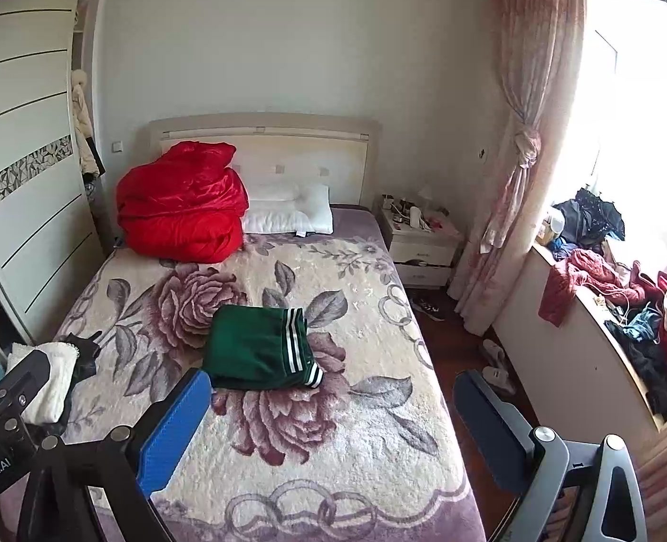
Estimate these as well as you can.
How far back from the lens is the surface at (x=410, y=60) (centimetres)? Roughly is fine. 147 centimetres
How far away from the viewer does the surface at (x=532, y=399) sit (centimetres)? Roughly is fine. 122 centimetres
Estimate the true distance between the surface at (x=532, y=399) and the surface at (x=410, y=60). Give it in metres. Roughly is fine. 2.14 metres
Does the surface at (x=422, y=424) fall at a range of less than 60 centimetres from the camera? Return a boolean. False
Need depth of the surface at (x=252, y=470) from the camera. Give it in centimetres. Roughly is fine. 65 centimetres
